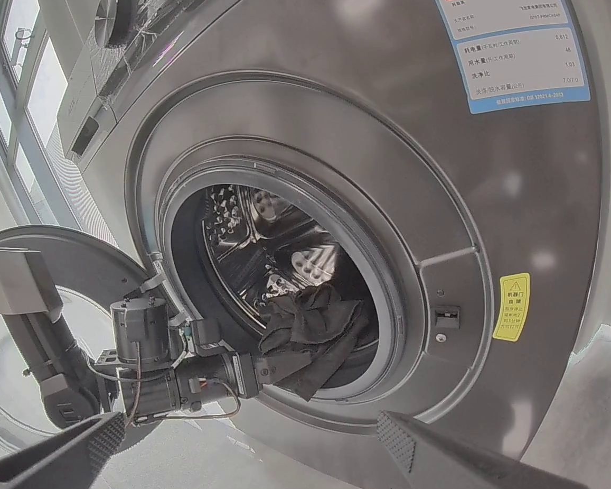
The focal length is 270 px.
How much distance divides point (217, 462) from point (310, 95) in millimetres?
765

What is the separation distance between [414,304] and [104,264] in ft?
1.28

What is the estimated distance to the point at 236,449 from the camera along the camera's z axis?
56.6 centimetres

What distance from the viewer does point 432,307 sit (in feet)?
0.66

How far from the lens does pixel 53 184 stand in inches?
70.39

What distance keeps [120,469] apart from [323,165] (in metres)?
0.95

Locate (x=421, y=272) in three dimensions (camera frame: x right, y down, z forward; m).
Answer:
(0.084, 0.019, 0.195)

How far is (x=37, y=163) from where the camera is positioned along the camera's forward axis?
167.4cm

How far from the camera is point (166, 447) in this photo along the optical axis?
589mm

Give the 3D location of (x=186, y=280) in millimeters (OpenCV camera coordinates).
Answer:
(-173, 51, 374)

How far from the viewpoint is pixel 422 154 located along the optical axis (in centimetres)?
15.3

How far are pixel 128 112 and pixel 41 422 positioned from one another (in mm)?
524

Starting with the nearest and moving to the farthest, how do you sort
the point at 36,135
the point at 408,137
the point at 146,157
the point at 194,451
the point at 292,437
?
the point at 408,137, the point at 146,157, the point at 292,437, the point at 194,451, the point at 36,135

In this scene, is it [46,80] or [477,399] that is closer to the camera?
[477,399]

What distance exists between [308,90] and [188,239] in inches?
10.90

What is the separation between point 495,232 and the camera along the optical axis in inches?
5.94

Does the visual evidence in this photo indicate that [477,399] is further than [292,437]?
No

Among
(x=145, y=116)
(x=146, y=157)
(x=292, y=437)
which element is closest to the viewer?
(x=145, y=116)

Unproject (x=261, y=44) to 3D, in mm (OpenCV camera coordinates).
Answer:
(-23, -130, 156)

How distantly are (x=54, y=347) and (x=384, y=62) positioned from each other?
0.33 meters

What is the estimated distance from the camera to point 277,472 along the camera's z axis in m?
0.49

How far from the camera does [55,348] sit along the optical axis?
0.17m

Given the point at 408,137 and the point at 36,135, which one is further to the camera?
the point at 36,135
